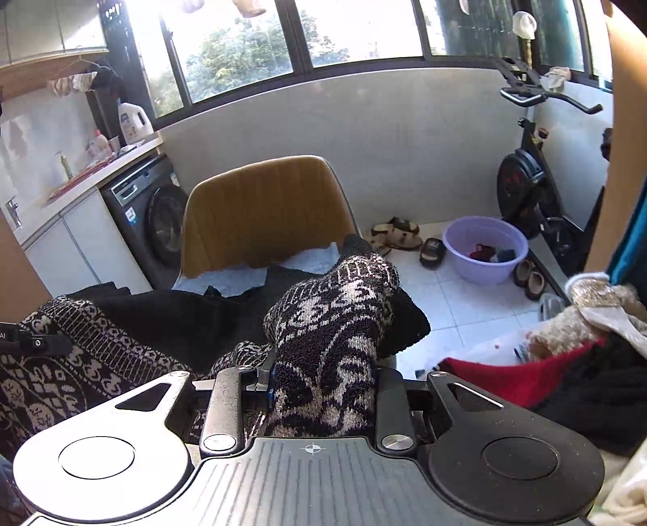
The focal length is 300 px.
I'm wondering how far point <205, 276> is from point <398, 92>. Report lengths in m.
Answer: Just about 1.41 meters.
distance from camera to point <426, 153> (m)?
Answer: Approximately 1.54 meters.
depth of point <398, 92>
Report lengths in m.
Answer: The depth is 1.35 meters.
Which is closer to the camera if you compare point <307, 142> and point <205, 276>?
Answer: The closer one is point <205, 276>.
